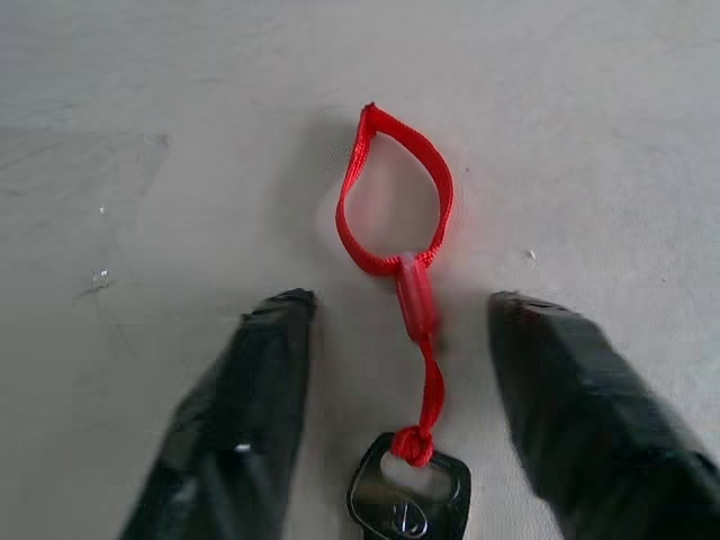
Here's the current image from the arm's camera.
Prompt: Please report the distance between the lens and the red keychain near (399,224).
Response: 114 millimeters

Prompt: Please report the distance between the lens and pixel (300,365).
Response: 97 millimeters

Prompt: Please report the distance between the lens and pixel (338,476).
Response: 89 millimeters

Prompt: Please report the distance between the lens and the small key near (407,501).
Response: 84 millimeters

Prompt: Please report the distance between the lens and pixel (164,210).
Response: 121 millimeters

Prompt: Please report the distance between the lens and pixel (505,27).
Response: 145 millimeters

